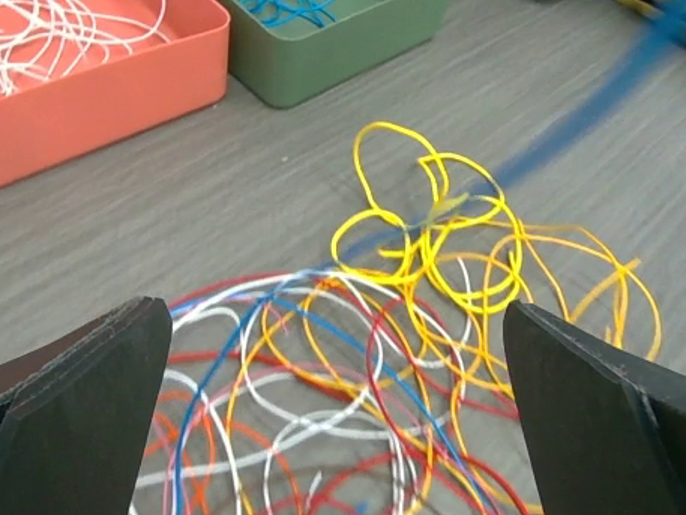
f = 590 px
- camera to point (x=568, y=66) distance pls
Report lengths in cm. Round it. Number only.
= 49
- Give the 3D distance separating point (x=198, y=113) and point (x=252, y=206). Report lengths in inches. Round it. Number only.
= 3
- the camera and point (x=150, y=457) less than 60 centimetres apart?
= Yes
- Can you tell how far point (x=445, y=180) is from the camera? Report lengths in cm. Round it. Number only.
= 38
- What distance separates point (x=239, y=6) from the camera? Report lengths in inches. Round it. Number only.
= 14
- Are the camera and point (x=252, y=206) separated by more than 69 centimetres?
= No
